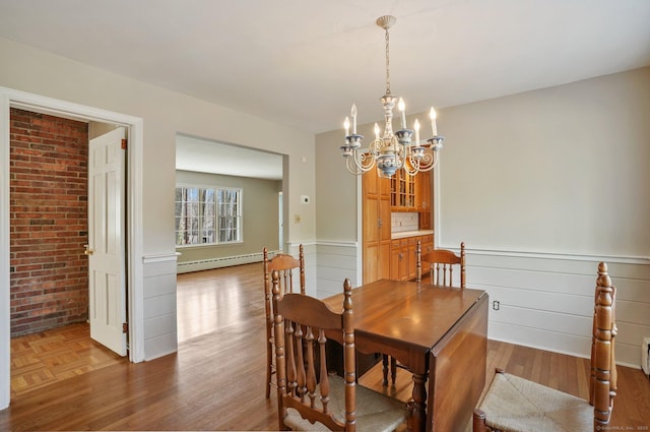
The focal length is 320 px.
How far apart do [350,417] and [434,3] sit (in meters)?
2.07

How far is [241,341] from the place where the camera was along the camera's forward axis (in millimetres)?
3275

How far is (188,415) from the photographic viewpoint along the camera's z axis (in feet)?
6.71

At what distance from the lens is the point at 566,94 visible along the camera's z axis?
290cm

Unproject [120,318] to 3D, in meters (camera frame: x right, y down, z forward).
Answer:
(-1.84, 0.92, 2.86)

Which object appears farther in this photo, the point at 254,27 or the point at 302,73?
the point at 302,73

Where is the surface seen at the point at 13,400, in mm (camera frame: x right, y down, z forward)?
(-2146, 1274, 2199)

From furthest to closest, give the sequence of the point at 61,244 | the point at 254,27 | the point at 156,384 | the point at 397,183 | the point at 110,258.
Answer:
the point at 397,183, the point at 61,244, the point at 110,258, the point at 156,384, the point at 254,27

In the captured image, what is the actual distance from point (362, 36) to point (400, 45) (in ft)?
0.99

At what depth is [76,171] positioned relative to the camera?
3768mm

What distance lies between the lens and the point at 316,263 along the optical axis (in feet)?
15.0

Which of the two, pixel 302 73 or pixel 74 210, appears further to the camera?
pixel 74 210

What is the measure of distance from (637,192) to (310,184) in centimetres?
338

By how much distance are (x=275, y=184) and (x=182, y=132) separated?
627 cm

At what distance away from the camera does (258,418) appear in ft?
6.61

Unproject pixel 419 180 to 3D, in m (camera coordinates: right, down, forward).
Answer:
(2.00, -0.75, 6.73)

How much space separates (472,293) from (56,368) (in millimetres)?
3368

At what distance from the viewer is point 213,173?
309 inches

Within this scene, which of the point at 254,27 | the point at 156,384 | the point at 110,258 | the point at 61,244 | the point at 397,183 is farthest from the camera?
the point at 397,183

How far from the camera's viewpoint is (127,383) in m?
2.43

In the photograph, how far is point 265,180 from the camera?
30.1 feet

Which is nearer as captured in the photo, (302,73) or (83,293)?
(302,73)

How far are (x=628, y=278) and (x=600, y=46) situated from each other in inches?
73.0
